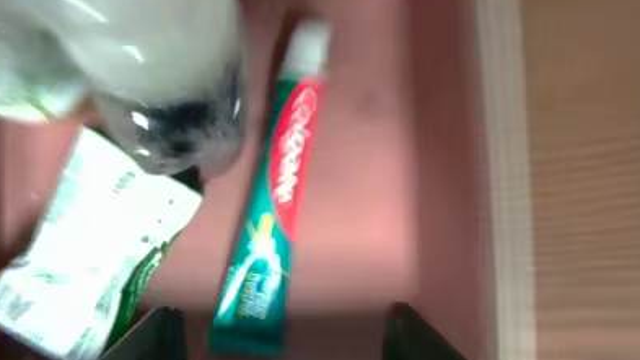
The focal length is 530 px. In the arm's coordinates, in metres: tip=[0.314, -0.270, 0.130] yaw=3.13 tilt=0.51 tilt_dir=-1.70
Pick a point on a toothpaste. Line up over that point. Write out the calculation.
Toothpaste: pixel (253, 303)
Where the gripper would land: (246, 239)
Offset right in the image ≈ 0.004 m
Offset up in the image ≈ -0.028 m
Image right, in the arm's axes = (cos(yaw), sin(yaw)) = (cos(3.13), sin(3.13)) = (-1.000, 0.012)
Image up, in the arm's axes = (-sin(yaw), cos(yaw)) = (-0.012, -1.000)
Move = offset right × image right + offset up × image up = 0.004 × (-1.000, 0.012) + (-0.028) × (-0.012, -1.000) = (-0.004, 0.028) m
Goal = tip + move = (0.314, -0.270) + (-0.004, 0.028) = (0.310, -0.242) m
Distance to move = √((-0.004)² + 0.028²) = 0.028 m
Lined up before the move (within 0.02 m)? 0.028 ≥ 0.02, so no
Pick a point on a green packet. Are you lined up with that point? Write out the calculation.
Green packet: pixel (61, 298)
Where the gripper would land: (246, 239)
Offset right in the image ≈ -0.071 m
Offset up in the image ≈ -0.022 m
Image right, in the arm's axes = (cos(yaw), sin(yaw)) = (cos(3.13), sin(3.13)) = (-1.000, 0.012)
Image up, in the arm's axes = (-sin(yaw), cos(yaw)) = (-0.012, -1.000)
Move = offset right × image right + offset up × image up = -0.071 × (-1.000, 0.012) + (-0.022) × (-0.012, -1.000) = (0.071, 0.021) m
Goal = tip + move = (0.314, -0.270) + (0.071, 0.021) = (0.385, -0.249) m
Distance to move = √(0.071² + 0.021²) = 0.074 m
Lined up (within 0.02 m)? 0.074 ≥ 0.02, so no
